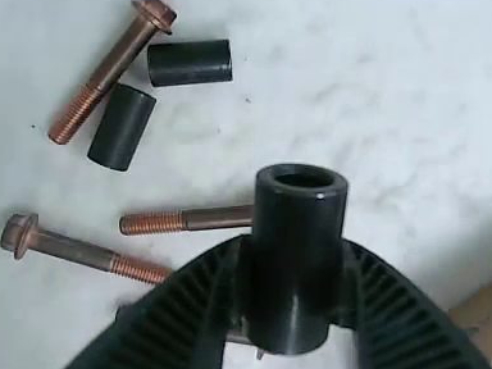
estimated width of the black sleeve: 2cm
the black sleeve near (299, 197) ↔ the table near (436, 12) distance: 17cm
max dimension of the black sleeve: 4cm
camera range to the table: 26cm
